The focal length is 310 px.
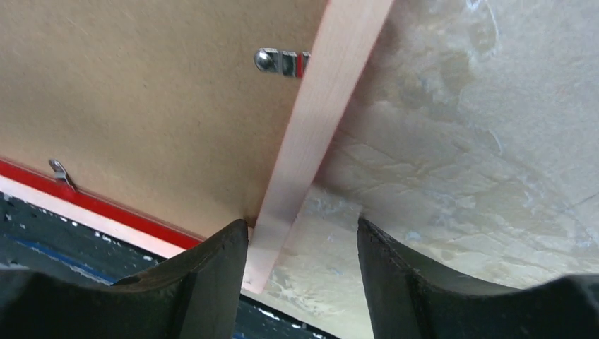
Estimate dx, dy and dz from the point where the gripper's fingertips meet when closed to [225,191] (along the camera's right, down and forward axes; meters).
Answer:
(-0.038, -0.017, 0.007)

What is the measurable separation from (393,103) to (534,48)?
43mm

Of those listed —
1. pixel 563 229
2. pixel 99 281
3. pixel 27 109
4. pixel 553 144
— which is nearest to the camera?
pixel 553 144

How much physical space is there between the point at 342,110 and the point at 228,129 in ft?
0.186

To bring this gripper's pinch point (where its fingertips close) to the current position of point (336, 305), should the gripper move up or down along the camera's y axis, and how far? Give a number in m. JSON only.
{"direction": "down", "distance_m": 0.060}

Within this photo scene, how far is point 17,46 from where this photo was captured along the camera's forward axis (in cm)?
13.2

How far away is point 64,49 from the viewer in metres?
0.127

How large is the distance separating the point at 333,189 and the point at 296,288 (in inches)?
3.60

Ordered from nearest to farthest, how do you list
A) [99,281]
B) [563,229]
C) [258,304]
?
[563,229]
[258,304]
[99,281]

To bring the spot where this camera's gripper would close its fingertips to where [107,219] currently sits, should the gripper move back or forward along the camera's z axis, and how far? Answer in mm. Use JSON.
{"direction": "forward", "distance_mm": 23}

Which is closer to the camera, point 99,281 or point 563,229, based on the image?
point 563,229

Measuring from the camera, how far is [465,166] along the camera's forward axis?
0.118 metres

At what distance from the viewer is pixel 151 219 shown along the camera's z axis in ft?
0.583

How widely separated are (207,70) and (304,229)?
0.090 meters

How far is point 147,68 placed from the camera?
0.123 meters

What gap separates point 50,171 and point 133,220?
57 millimetres

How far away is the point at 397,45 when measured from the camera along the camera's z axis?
0.097 metres

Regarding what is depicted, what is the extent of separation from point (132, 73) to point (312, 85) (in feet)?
0.269

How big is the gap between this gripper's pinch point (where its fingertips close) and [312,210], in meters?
0.010

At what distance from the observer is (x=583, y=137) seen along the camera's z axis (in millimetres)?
101

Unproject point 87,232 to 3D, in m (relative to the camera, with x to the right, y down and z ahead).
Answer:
(-0.163, 0.044, 0.227)

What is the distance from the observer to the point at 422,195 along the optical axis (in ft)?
0.429

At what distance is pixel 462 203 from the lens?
128 mm

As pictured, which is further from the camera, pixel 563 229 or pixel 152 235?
pixel 152 235

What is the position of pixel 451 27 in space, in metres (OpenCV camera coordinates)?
(0.044, -0.044, 0.091)

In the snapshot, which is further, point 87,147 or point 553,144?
point 87,147

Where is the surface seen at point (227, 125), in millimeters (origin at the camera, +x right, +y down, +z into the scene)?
(-33, -21, 131)
